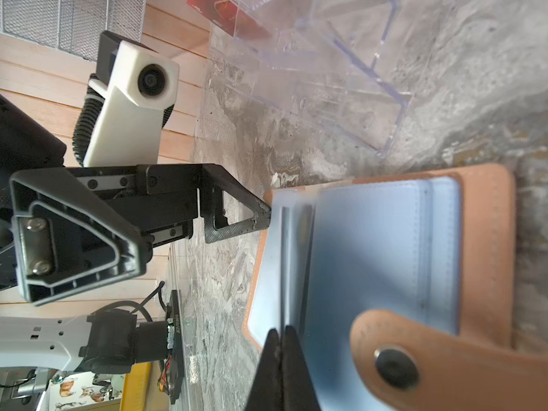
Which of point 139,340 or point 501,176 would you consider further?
point 139,340

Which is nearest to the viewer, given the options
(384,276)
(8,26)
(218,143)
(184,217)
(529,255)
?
(529,255)

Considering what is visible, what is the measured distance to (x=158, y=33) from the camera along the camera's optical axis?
564 mm

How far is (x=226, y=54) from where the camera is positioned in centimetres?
40.2

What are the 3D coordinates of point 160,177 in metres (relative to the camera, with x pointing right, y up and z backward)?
(-0.084, 0.019, -0.191)

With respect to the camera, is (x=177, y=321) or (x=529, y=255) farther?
(x=177, y=321)

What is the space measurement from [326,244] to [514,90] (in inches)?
3.35

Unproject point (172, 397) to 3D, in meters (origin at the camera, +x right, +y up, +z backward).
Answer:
(-0.166, -0.296, -0.436)

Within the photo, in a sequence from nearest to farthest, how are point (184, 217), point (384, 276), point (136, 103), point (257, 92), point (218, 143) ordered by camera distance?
point (384, 276), point (136, 103), point (184, 217), point (257, 92), point (218, 143)

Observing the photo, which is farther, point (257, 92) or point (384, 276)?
point (257, 92)

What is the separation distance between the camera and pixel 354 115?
0.421ft

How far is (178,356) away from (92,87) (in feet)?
1.353

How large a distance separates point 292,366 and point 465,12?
12.1cm

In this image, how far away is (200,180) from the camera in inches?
8.82

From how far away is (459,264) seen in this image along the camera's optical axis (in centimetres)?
7.4

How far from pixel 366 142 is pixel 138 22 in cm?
57.1

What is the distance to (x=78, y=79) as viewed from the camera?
1.817ft

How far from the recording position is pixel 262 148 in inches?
9.09

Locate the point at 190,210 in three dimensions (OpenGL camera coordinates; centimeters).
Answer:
(-7.1, -0.4, -22.1)

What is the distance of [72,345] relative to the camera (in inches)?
15.18

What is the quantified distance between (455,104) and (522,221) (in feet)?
0.134

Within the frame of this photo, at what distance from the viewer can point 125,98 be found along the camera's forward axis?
165 mm

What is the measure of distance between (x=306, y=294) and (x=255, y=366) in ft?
0.342
